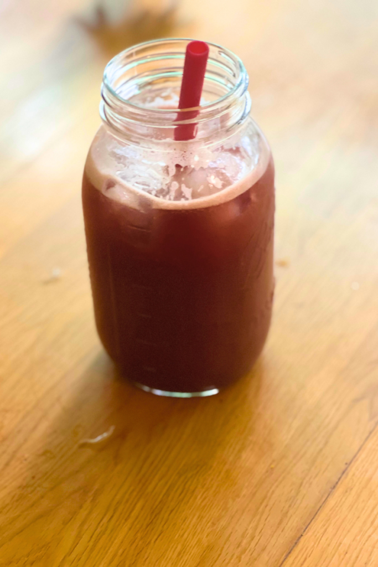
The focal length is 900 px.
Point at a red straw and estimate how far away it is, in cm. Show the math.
Pixel: (191, 87)
Endpoints: (182, 139), (198, 42)
Size in the image = √((198 - 182)² + (139 - 42)²) = 98 px
True size ≈ 4.5 cm
Depth = focal length × true size / size in the image = 900 × 4.5 / 98 = 41.3 cm
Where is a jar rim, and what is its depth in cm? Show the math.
Pixel: (171, 41)
Endpoints: (103, 72), (247, 79)
Size in the image = √((247 - 103)² + (79 - 72)²) = 144 px
True size ≈ 6.9 cm
Depth = focal length × true size / size in the image = 900 × 6.9 / 144 = 43.1 cm
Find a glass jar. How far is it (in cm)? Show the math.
Pixel: (179, 223)
Endpoints: (170, 42), (187, 396)
Size in the image = √((187 - 170)² + (396 - 42)²) = 354 px
True size ≈ 17.3 cm
Depth = focal length × true size / size in the image = 900 × 17.3 / 354 = 44.0 cm
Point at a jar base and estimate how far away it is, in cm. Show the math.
Pixel: (176, 393)
Endpoints: (134, 384), (217, 392)
Size in the image = √((217 - 134)² + (392 - 384)²) = 83 px
True size ≈ 4.6 cm
Depth = focal length × true size / size in the image = 900 × 4.6 / 83 = 49.9 cm
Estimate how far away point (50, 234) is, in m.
0.579
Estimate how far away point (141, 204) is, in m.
0.423
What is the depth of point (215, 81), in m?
0.460
